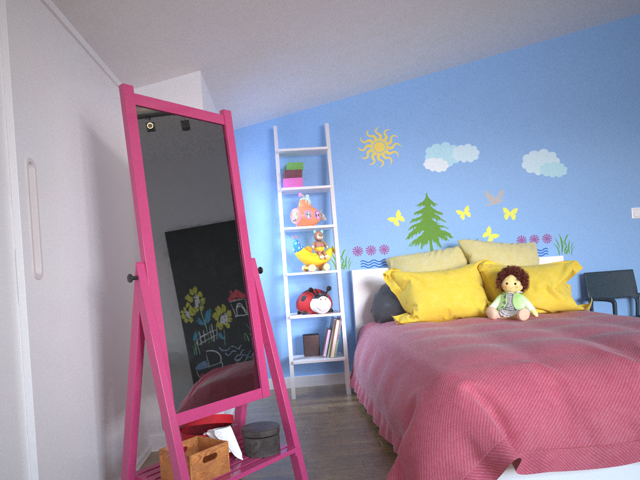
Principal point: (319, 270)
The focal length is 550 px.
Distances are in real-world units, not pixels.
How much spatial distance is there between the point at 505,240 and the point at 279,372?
2532mm

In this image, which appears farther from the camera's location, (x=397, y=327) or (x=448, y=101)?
(x=448, y=101)

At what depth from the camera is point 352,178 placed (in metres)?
3.99

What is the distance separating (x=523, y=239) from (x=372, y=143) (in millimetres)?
1314

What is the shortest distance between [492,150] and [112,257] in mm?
2880

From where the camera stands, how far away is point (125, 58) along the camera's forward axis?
2357 millimetres

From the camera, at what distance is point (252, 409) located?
339 cm

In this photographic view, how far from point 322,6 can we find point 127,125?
3.69 ft

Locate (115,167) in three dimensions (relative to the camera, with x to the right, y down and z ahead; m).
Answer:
(-0.90, -0.45, 2.44)

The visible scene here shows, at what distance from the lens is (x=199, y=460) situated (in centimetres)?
176

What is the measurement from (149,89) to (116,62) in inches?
13.1

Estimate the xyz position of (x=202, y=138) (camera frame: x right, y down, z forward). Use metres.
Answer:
(-0.44, -0.50, 2.08)

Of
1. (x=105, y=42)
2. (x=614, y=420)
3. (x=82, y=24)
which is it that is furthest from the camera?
(x=105, y=42)

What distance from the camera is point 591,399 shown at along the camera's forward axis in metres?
1.87

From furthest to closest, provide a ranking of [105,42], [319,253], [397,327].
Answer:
[319,253]
[397,327]
[105,42]

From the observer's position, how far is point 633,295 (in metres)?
4.04

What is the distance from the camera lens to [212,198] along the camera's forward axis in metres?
2.08

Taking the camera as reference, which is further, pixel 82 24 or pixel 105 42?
pixel 105 42

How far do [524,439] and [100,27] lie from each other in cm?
209

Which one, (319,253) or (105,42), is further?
(319,253)

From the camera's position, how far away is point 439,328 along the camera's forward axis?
9.66 ft

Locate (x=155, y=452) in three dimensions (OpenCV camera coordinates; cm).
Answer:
(-79, 88, 267)

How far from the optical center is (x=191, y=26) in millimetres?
2257
